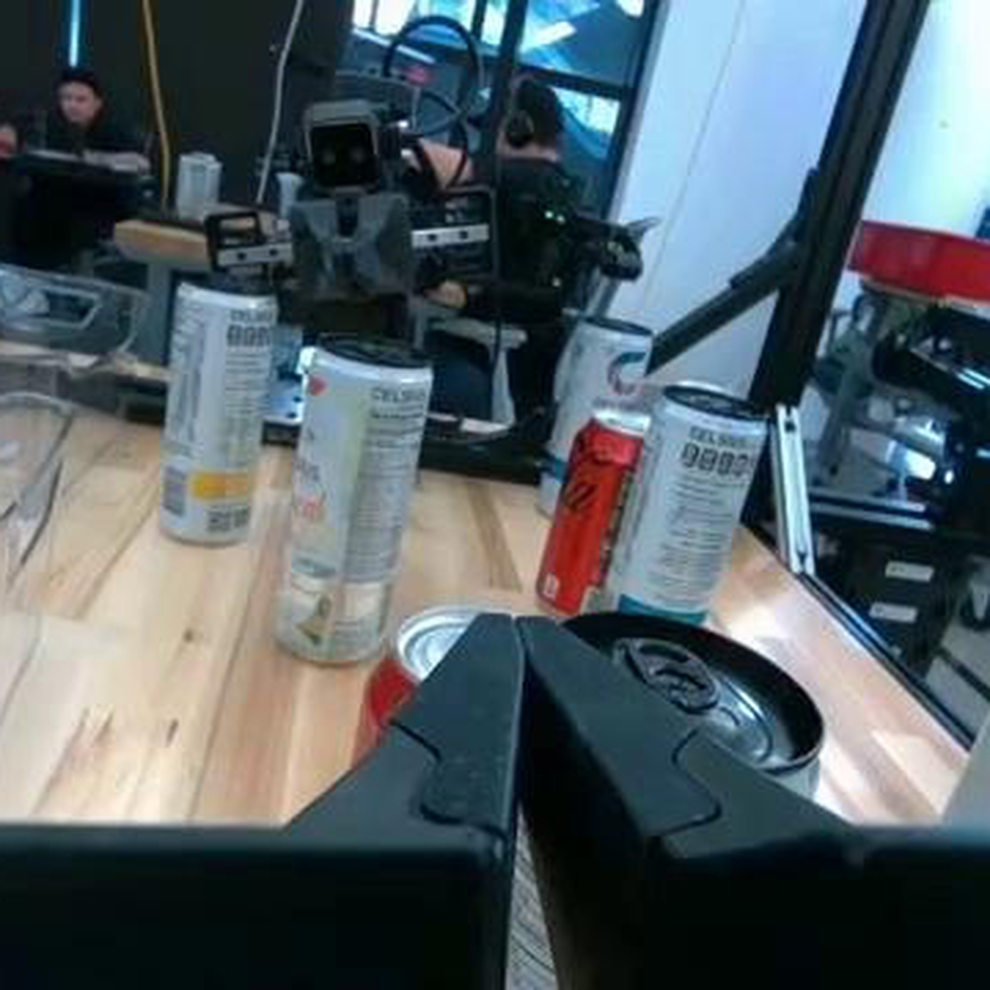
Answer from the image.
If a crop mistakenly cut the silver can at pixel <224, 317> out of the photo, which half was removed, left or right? Left.
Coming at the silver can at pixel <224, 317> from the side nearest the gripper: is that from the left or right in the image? Right.
